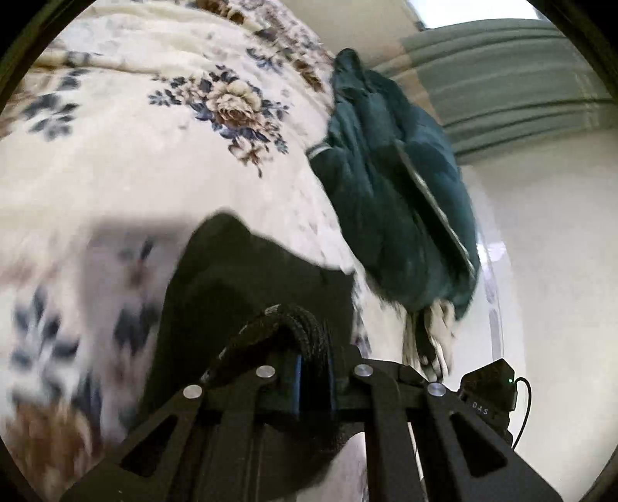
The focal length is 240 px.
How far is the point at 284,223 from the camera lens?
34.3cm

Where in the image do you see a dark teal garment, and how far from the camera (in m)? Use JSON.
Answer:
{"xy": [394, 182], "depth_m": 0.470}

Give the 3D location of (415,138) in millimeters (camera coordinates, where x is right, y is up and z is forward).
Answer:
(242, 293, 456)

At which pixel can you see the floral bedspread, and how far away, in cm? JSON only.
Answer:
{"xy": [135, 162], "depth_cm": 17.5}

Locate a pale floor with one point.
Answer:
(549, 251)

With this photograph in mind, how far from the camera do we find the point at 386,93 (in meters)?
0.603

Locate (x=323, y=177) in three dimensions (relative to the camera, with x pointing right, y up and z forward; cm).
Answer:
(2.3, 16.8, 43.8)

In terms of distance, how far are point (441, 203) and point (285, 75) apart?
435 millimetres

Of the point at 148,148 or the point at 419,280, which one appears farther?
the point at 419,280

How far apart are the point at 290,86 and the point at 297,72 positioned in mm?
86

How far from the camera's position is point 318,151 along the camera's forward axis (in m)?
0.424

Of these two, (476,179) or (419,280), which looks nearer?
(419,280)

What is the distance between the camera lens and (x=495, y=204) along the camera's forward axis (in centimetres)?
104.7

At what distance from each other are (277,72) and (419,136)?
36.1 cm

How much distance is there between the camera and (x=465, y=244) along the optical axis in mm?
473

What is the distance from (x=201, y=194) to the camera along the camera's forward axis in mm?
239

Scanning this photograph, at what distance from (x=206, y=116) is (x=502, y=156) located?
1.783m

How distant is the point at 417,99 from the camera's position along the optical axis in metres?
1.046

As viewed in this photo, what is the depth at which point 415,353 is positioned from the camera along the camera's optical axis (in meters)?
0.669

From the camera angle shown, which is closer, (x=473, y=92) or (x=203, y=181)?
(x=203, y=181)

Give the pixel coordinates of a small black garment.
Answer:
[247, 278]

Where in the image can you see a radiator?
(502,77)
